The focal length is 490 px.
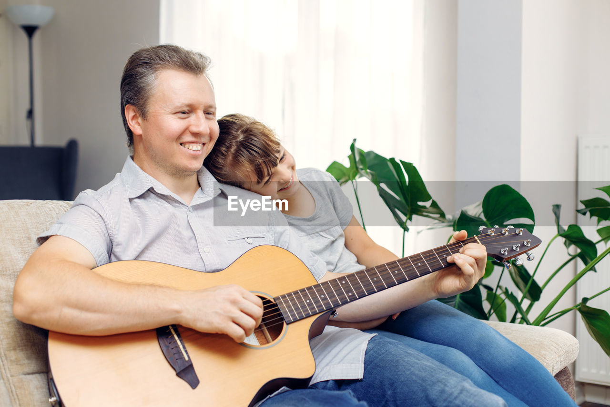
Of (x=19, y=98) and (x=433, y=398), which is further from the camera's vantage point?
(x=19, y=98)

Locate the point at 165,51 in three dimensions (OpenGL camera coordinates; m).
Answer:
(-0.35, 0.38, -1.22)

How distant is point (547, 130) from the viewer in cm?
204

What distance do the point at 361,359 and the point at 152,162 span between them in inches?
27.0

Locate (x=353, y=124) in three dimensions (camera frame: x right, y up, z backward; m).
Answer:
(0.24, 0.40, -2.46)

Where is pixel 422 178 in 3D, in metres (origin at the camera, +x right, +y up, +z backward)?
(0.62, 0.13, -2.57)

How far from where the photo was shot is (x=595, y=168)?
7.02 ft

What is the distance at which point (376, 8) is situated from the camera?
2.42 m

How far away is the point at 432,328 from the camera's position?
4.07ft

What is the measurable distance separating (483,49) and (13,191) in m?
2.98

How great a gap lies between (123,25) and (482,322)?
3045 millimetres

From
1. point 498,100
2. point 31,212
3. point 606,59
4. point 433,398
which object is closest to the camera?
point 433,398

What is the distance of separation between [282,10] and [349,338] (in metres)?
1.93

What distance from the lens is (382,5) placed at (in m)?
2.41

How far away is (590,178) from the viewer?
7.04 ft

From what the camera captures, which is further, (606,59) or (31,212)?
(606,59)

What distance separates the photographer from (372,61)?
7.98 ft

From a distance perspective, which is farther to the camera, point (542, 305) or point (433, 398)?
point (542, 305)

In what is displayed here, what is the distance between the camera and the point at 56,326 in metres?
0.88

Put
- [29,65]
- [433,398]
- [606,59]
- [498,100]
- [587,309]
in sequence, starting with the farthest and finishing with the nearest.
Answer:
[29,65], [606,59], [498,100], [587,309], [433,398]

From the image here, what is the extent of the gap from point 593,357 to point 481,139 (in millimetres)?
1087

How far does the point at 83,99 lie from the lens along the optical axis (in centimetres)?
367

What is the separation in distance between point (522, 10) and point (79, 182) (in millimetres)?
3302
